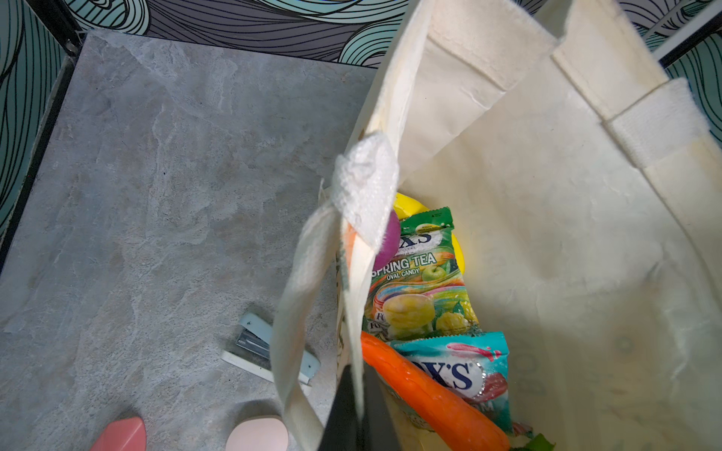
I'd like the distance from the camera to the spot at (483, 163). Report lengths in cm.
23.2
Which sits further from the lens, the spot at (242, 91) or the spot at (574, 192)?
spot at (242, 91)
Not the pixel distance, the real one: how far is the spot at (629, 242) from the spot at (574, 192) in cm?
5.0
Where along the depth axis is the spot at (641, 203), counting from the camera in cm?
16.8
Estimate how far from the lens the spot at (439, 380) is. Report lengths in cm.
20.7
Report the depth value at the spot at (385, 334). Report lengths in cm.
26.0
